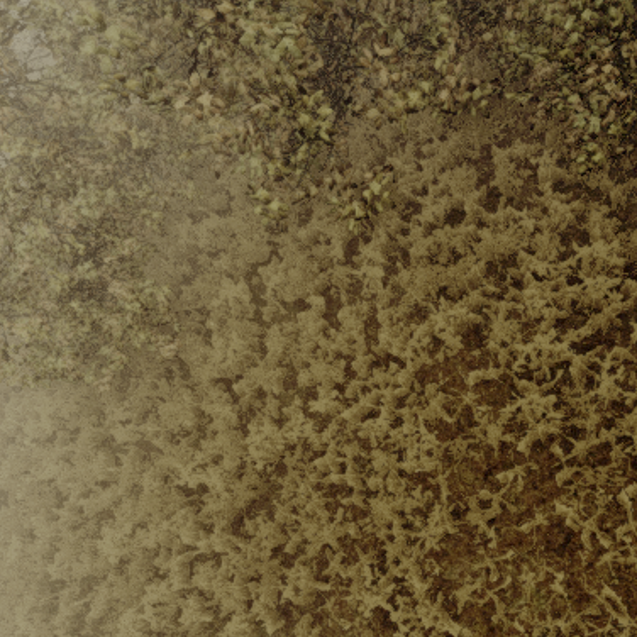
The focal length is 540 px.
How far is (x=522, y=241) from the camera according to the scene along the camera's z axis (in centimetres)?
729

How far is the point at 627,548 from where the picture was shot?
5316mm

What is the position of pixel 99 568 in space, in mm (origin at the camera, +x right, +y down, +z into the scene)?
(-3307, 3801, 8016)

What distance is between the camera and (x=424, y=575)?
6.15m

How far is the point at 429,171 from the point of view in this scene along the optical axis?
27.2 ft

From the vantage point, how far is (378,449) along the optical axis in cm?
671

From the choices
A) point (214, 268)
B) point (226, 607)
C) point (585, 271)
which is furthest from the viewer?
point (214, 268)

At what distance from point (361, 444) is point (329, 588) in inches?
73.1

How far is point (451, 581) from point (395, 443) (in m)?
1.77

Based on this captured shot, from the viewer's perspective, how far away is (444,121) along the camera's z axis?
27.8ft

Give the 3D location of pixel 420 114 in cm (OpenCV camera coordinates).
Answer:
(158, -306, 849)

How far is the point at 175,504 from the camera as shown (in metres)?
7.99

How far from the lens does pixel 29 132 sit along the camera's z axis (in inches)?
329

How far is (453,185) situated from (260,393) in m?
4.15

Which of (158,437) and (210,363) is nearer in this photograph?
(210,363)

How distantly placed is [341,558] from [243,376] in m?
3.26

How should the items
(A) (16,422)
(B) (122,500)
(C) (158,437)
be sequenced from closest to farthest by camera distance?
1. (B) (122,500)
2. (C) (158,437)
3. (A) (16,422)

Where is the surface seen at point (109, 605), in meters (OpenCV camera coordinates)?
(-3.16, 4.37, 7.98)

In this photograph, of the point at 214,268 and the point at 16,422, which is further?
the point at 16,422

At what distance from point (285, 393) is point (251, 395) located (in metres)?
0.52

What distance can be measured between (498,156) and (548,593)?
5.63m

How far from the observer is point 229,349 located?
820 cm

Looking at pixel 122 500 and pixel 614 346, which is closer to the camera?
pixel 614 346
